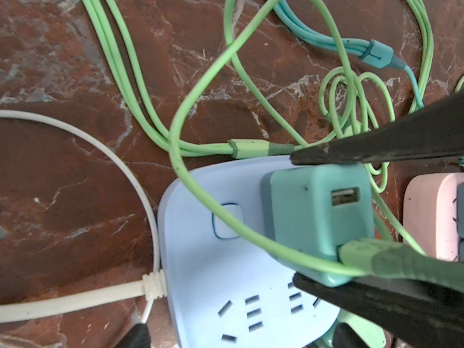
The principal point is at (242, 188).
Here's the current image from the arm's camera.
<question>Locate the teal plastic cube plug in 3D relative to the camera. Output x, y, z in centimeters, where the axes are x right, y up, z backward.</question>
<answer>(2.4, -0.9, -9.3)</answer>
